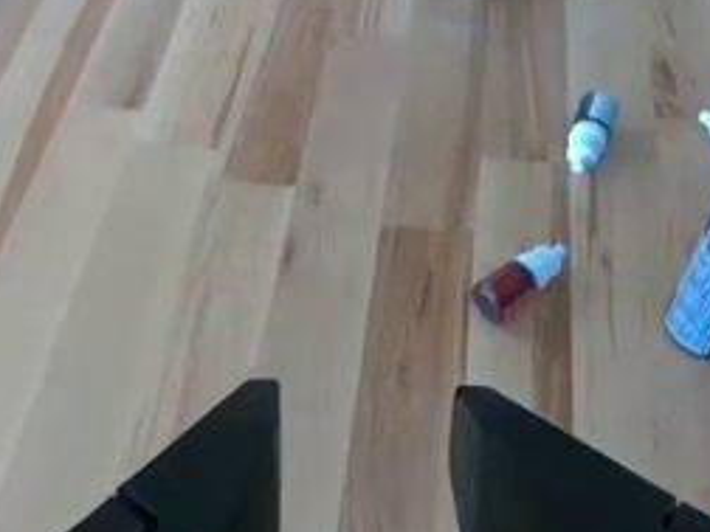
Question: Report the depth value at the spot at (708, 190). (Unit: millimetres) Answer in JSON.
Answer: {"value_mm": 444}

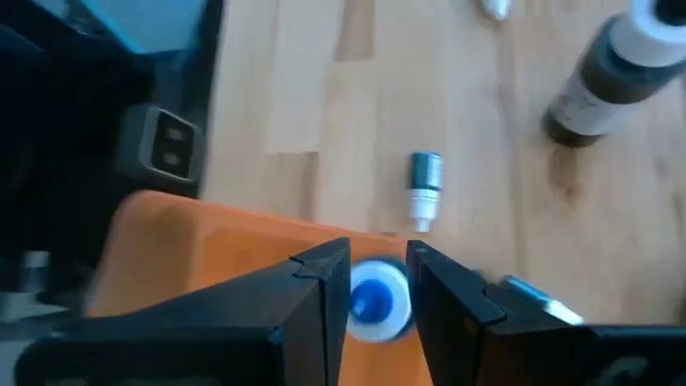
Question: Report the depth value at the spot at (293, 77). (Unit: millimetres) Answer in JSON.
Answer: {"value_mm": 264}

